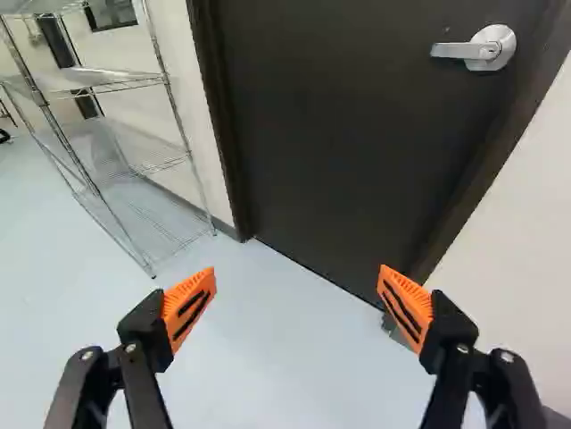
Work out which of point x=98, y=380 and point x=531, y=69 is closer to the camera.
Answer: point x=98, y=380
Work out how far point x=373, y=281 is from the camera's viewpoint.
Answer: 84.6 cm
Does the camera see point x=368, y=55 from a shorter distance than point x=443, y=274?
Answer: yep
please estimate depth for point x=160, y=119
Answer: 91.9 cm
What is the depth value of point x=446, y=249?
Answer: 51.3 cm
